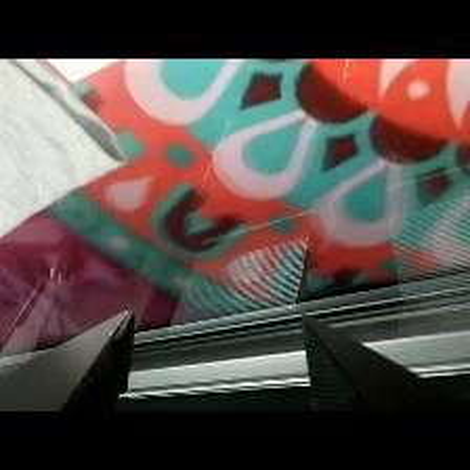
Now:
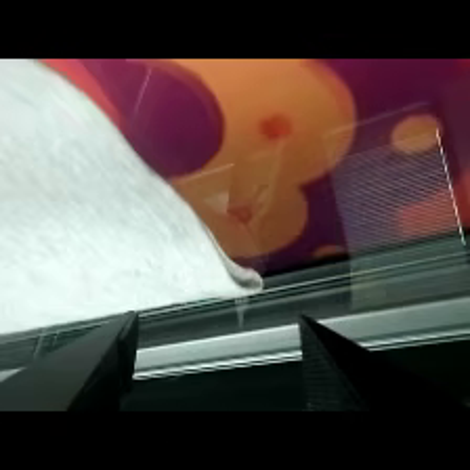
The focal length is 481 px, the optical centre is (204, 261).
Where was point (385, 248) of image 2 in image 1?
[395, 281]
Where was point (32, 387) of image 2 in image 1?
on the gripper
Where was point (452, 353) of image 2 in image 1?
out of view
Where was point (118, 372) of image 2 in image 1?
on the gripper
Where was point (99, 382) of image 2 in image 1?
on the gripper
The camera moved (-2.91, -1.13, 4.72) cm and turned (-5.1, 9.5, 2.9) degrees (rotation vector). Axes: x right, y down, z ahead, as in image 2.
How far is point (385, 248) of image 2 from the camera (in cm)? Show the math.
In image 1: (395, 281)
Lens distortion: small
Corrected for the turn = (395, 281) rotated by (5.1, -9.5, -2.9) degrees = (307, 231)
Parallax in x = 307 − 385 = -78 px
Pixels from centre = 307 − 204 = 103 px
Depth = (focal length × move right − pixels from centre × move ahead) / parallax = (481 × (-2.91) − 103 × 4.72) / (-78) = (-1399.71 − 486.16) / (-78) = -1885.87 / (-78) = 24.2 cm
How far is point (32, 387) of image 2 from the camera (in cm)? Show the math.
In image 1: it moves with the camera, so can't triangulate
Estimated depth ≈ 10.7 cm
